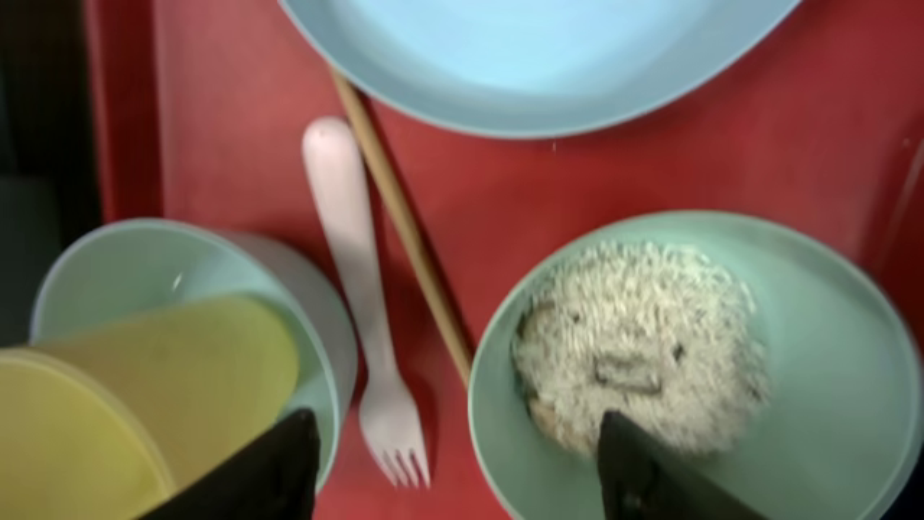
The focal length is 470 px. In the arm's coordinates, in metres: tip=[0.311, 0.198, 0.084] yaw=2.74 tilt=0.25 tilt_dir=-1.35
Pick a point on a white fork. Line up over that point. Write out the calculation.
White fork: at (390, 419)
Going straight down, the gripper lands at: (493, 298)
Error right in the image: about -0.041 m
Error up in the image: about -0.052 m
Image right, in the arm's axes = (cos(yaw), sin(yaw)) = (cos(2.74), sin(2.74)) = (-0.920, 0.391)
Image up, in the arm's axes = (-sin(yaw), cos(yaw)) = (-0.391, -0.920)
Move = error right * image right + error up * image up = -0.041 * (-0.920, 0.391) + (-0.052) * (-0.391, -0.920) = (0.058, 0.032) m
Target = tip + move = (0.311, 0.198) + (0.058, 0.032) = (0.369, 0.230) m
Distance to move = sqrt(0.058^2 + 0.032^2) = 0.066 m
Lined up before the move (within 0.02 m)? 0.066 >= 0.02, so no
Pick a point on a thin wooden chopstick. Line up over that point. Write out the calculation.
Thin wooden chopstick: at (370, 145)
Going straight down, the gripper lands at: (493, 298)
Error right in the image: about -0.045 m
Error up in the image: about 0.057 m
Image right, in the arm's axes = (cos(yaw), sin(yaw)) = (cos(2.74), sin(2.74)) = (-0.920, 0.391)
Image up, in the arm's axes = (-sin(yaw), cos(yaw)) = (-0.391, -0.920)
Move = error right * image right + error up * image up = -0.045 * (-0.920, 0.391) + 0.057 * (-0.391, -0.920) = (0.019, -0.070) m
Target = tip + move = (0.311, 0.198) + (0.019, -0.070) = (0.330, 0.128) m
Distance to move = sqrt(0.019^2 + (-0.070)^2) = 0.073 m
Lined up before the move (within 0.02 m)? 0.073 >= 0.02, so no
